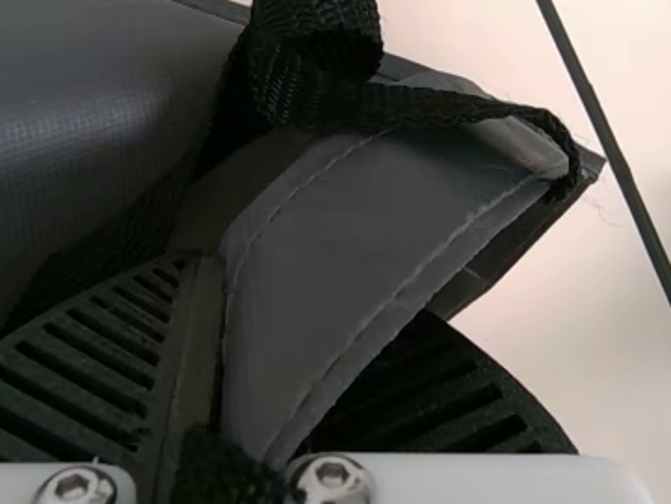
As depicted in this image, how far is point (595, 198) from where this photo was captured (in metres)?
0.507

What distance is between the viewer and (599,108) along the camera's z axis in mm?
543

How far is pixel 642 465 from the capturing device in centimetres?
44.8

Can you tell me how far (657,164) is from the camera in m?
0.554

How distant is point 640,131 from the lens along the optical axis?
1.832 ft

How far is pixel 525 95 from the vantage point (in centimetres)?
50.8

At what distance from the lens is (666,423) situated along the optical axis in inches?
18.48

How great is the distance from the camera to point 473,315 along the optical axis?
0.422m
